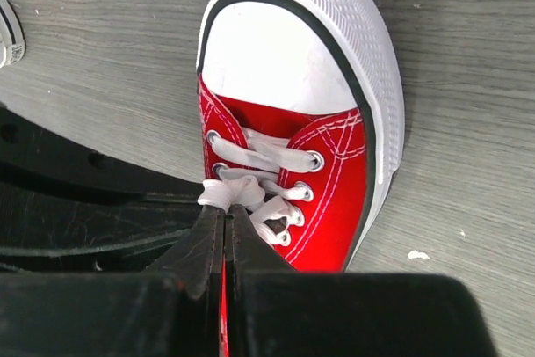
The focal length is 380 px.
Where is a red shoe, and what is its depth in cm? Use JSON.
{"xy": [301, 103], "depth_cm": 13.9}
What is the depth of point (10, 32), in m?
0.302
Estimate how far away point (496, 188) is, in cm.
15.5
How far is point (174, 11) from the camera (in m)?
0.208
